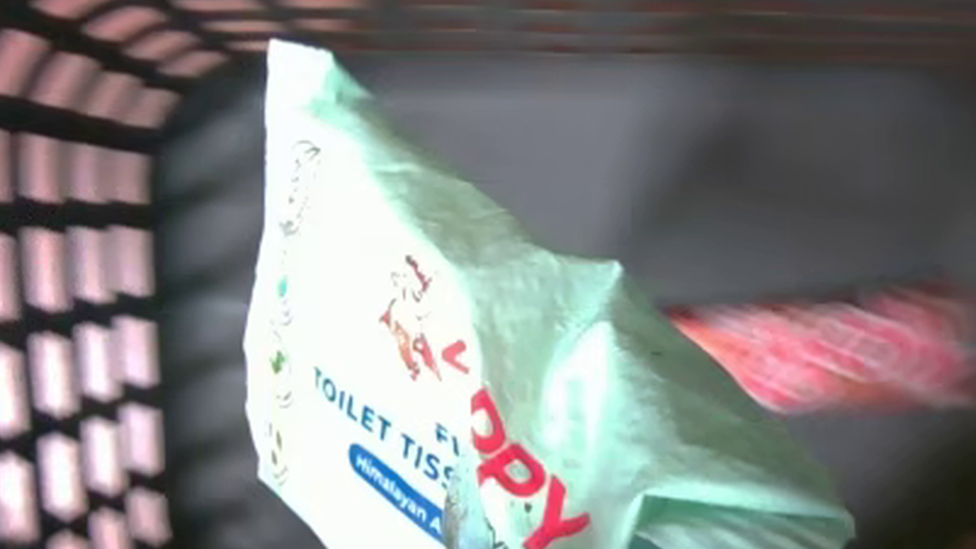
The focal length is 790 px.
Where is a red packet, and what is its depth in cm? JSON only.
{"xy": [821, 351], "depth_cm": 32.5}
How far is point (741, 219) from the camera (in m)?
0.330
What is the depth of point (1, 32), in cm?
20.1
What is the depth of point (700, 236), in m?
0.330
